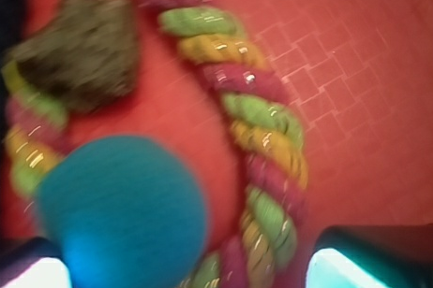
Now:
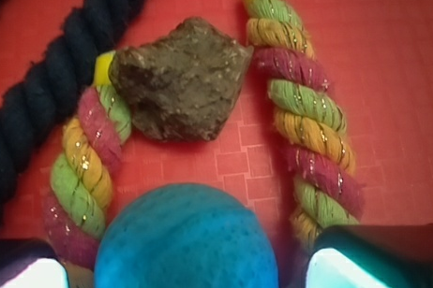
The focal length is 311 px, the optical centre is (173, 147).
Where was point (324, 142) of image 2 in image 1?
[220, 50]
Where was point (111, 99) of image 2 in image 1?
[34, 96]
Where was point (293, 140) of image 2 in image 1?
[197, 61]
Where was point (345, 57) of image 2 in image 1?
out of view
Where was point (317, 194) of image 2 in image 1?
[236, 96]
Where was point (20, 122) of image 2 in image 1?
out of view
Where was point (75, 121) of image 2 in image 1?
[13, 127]
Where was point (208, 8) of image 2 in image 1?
out of view
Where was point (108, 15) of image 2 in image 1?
out of view
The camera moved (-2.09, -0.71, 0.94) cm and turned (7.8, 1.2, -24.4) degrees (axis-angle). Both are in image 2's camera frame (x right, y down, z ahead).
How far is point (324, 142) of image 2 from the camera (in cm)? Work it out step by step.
Match in image 1: (220, 50)
Lens distortion: small
Without the rotation = (220, 50) rotated by (-7.8, -1.2, 24.4) degrees = (238, 119)
Shift in x = 238 − 324 = -86 px
Pixels from centre = 238 − 173 = 65 px
Depth = (focal length × move right − pixels from centre × move ahead) / shift = (311 × (-2.09) − 65 × 0.94) / (-86) = (-649.99 − 61.1) / (-86) = -711.09 / (-86) = 8.3 cm
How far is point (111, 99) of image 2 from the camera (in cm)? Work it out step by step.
Match in image 1: (34, 96)
Lens distortion: small
Without the rotation = (34, 96) rotated by (-7.8, -1.2, 24.4) degrees = (54, 84)
Shift in x = 54 − 111 = -57 px
Pixels from centre = 54 − 173 = -119 px
Depth = (focal length × move right − pixels from centre × move ahead) / shift = (311 × (-2.09) − (-119) × 0.94) / (-57) = (-649.99 − (-111.86)) / (-57) = -538.13 / (-57) = 9.4 cm
